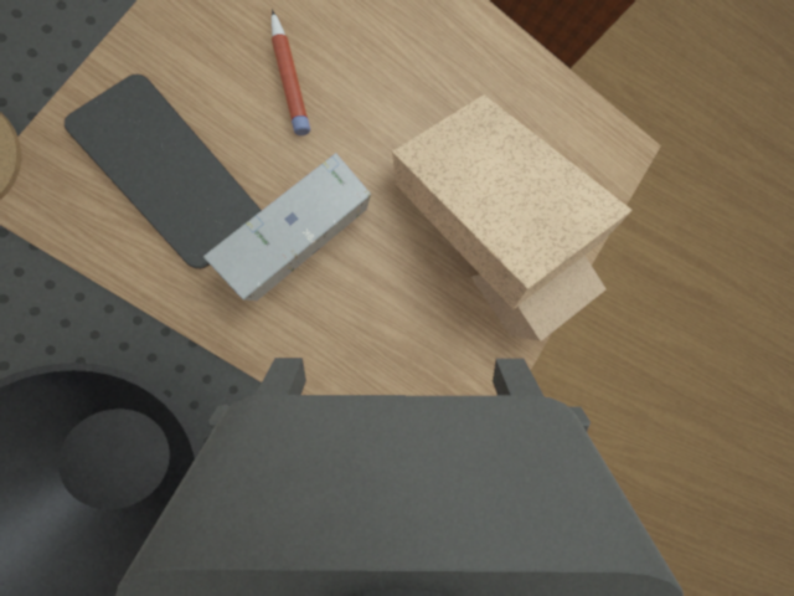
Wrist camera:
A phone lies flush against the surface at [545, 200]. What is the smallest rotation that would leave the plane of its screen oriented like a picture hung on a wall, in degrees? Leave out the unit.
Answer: 65
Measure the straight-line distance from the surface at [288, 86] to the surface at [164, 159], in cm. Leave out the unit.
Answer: 11.1
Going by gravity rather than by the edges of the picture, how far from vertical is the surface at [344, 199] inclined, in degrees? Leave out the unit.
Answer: 90
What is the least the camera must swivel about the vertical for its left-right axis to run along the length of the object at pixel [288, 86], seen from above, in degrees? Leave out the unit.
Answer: 76
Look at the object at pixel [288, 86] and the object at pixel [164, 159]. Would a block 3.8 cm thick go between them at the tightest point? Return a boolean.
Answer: True
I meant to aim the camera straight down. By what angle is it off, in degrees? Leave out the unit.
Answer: 10
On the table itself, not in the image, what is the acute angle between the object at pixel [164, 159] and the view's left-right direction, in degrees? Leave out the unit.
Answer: 49
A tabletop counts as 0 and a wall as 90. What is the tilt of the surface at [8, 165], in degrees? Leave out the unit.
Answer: 2
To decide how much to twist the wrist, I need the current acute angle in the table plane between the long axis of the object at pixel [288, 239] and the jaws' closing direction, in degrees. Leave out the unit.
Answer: 42
